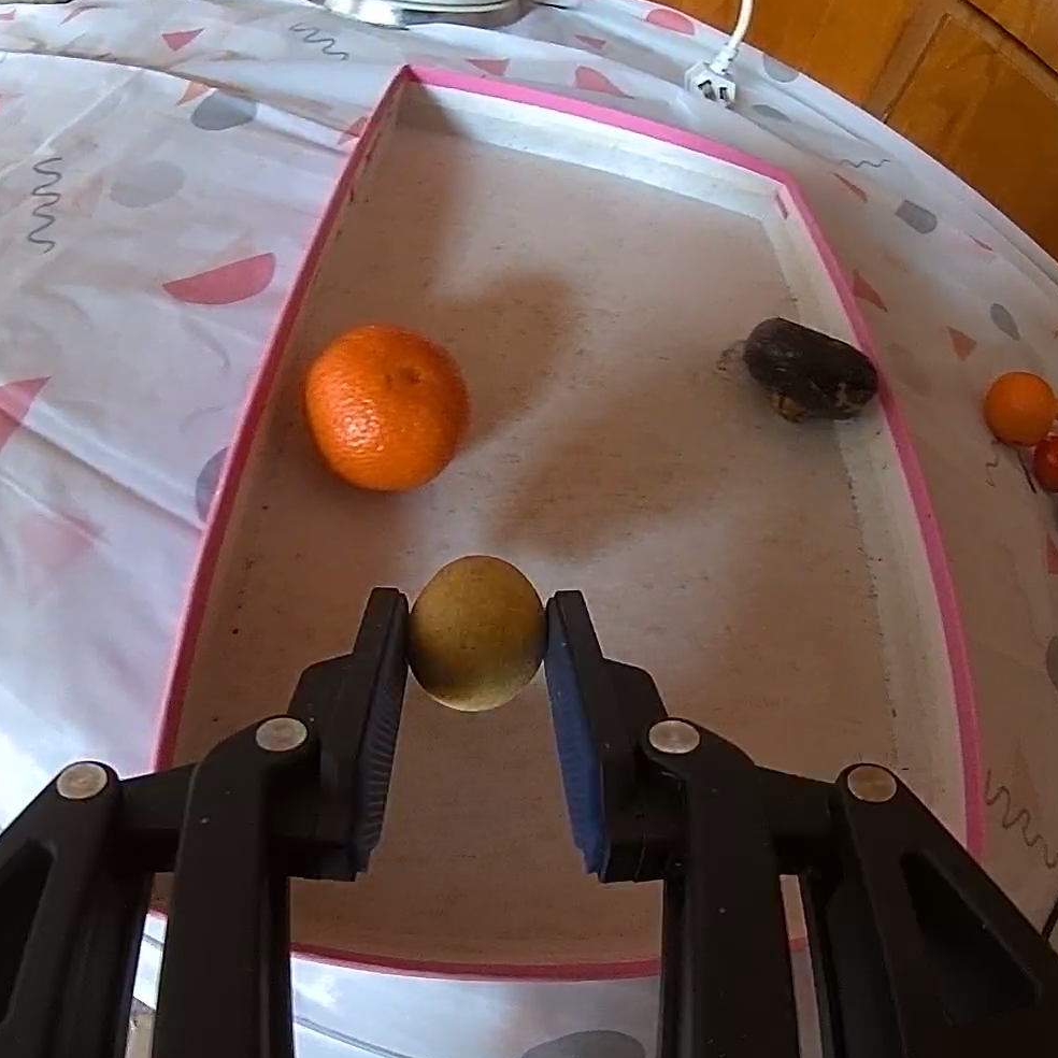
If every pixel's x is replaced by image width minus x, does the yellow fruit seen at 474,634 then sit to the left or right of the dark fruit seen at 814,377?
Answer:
Right.
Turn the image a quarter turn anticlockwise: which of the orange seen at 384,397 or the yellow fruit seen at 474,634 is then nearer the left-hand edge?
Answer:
The orange.
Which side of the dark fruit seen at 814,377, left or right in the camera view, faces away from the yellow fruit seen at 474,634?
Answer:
Right.
